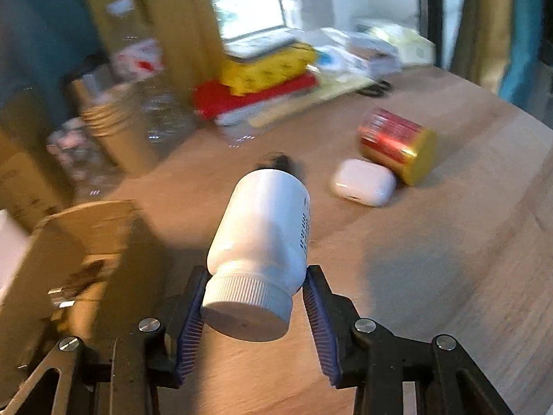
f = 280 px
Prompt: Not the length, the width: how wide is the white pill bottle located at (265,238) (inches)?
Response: 1.5 inches.

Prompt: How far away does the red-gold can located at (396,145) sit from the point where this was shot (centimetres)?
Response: 22.0 centimetres.

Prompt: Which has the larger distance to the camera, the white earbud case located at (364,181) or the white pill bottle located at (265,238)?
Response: The white earbud case.

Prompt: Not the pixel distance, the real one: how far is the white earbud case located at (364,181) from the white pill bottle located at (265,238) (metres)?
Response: 0.163 metres.

